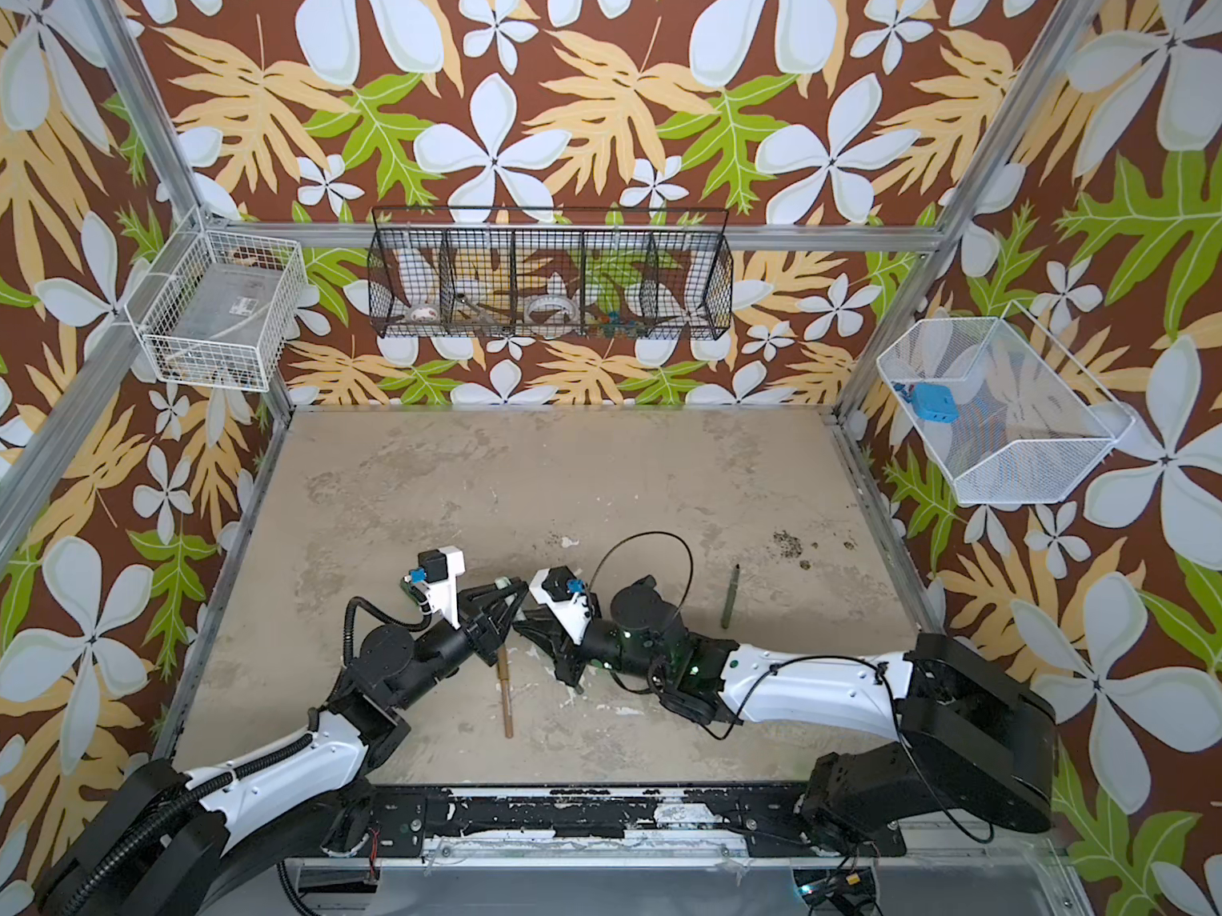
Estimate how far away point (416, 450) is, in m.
1.163
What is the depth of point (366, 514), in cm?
106.6
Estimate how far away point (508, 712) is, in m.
0.839
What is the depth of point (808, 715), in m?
0.544
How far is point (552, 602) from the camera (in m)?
0.675
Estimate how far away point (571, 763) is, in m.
0.811
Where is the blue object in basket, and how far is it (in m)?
(932, 403), 0.867 m
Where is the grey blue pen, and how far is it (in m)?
(727, 612), 0.942 m
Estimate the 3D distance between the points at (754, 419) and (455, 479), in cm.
63.5
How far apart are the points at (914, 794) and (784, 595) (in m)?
0.441
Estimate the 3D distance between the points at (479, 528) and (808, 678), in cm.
62.0
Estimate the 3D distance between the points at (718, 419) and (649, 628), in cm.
71.2
